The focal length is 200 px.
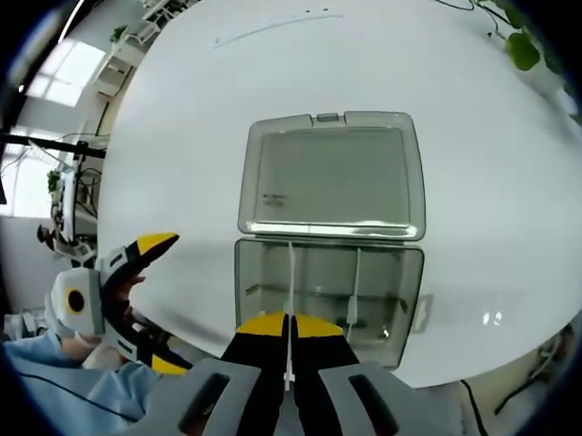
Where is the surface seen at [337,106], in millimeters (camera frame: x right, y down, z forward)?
(52, -126, 196)

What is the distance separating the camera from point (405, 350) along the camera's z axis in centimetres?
15.7

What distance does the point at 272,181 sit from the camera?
0.187 meters

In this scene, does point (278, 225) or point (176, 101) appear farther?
point (176, 101)

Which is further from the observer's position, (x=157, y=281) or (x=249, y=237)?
(x=157, y=281)

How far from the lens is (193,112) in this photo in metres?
0.271

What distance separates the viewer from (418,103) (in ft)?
0.541

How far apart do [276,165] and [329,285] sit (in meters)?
0.129

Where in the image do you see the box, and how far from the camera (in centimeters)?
[402,278], 16.7 centimeters

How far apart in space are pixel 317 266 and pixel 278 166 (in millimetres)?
105

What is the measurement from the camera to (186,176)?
0.263 metres

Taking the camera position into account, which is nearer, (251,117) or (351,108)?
(351,108)

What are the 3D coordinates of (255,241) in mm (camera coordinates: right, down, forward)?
(-31, 21, 172)

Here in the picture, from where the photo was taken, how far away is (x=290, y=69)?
218 mm

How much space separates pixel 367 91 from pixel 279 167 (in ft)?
0.459

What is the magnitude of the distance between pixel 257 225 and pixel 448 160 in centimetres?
21.1

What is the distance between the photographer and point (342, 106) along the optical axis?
19.4 centimetres

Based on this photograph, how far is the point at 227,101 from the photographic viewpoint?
248mm

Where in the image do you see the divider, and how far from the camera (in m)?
(290, 278), 0.200 m
